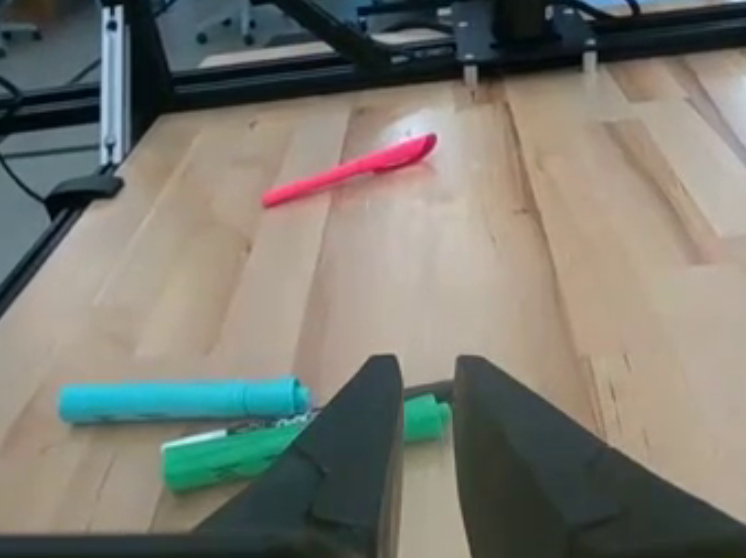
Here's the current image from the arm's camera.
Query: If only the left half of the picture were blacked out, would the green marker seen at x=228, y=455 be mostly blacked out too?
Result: yes
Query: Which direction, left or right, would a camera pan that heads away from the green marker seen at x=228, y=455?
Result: right
